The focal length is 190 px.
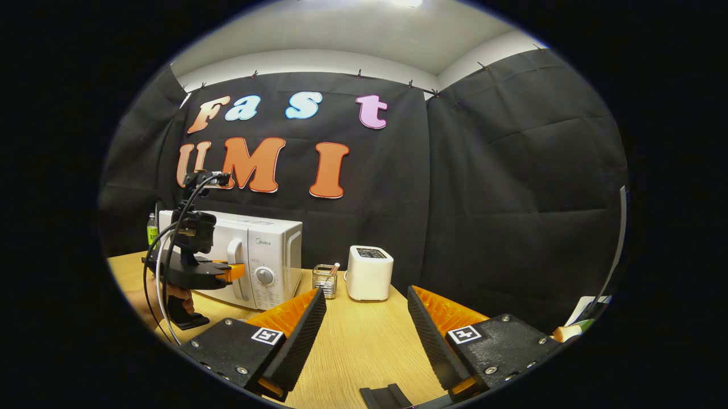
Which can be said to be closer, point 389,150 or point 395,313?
point 395,313

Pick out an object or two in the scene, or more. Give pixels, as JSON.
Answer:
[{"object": "green-labelled bottle", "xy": [152, 229]}, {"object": "small clear container", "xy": [323, 280]}]

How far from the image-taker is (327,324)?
1.111ft

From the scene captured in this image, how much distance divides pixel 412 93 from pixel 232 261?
130.8 centimetres

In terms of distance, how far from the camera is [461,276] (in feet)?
2.10

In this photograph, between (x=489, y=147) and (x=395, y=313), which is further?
(x=489, y=147)

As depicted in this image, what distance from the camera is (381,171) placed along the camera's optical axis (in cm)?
84.7

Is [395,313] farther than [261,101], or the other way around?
[261,101]

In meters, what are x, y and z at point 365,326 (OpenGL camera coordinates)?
(-0.001, -0.313, -0.341)

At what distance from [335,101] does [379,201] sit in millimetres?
651

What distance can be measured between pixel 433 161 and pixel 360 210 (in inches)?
20.48

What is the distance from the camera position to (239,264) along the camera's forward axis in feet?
0.95

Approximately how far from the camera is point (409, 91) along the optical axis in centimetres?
92.7

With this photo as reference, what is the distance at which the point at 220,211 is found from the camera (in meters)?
0.66

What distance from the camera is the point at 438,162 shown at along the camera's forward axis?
899mm

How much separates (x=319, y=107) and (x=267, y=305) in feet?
3.18

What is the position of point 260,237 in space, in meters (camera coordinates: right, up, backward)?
(-0.213, -0.066, -0.318)

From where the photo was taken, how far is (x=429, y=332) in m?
0.08
